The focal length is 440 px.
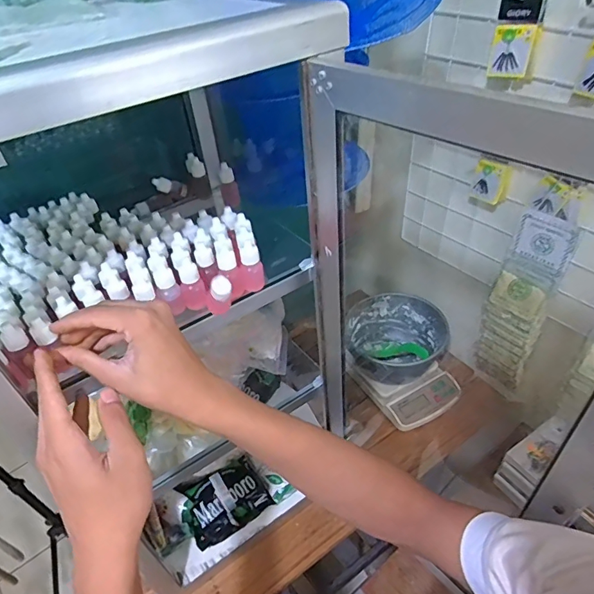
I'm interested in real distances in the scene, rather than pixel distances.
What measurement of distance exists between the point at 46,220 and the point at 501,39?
0.613 meters

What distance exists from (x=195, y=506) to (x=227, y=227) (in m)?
0.434

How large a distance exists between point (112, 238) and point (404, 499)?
395 millimetres

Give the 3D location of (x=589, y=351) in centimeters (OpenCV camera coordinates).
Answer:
(45.9, 8.9, 69.3)

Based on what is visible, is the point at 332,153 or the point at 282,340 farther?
the point at 282,340

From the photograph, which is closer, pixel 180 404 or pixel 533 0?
pixel 180 404

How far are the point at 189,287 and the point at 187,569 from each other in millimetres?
477

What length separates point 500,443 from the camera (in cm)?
94.3

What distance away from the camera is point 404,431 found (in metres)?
0.834

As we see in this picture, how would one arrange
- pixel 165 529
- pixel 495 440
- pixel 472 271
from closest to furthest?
1. pixel 165 529
2. pixel 472 271
3. pixel 495 440

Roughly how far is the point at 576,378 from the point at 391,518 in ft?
1.611

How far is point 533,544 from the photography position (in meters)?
0.320

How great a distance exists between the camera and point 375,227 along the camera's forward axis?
100.6 cm

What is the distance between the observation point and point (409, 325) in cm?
93.3

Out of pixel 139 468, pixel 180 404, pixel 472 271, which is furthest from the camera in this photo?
pixel 472 271

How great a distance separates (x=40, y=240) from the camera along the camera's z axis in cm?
48.2

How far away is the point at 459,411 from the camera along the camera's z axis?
94.9 cm

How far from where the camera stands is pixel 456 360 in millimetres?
965

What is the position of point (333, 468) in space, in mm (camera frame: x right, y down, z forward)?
(34, 161, 400)

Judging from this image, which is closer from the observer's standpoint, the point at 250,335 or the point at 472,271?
the point at 250,335

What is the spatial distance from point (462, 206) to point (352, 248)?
0.335m

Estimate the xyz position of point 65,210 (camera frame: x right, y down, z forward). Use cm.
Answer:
(-26.8, -9.8, 52.3)

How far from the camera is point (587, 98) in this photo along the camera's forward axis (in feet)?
1.886
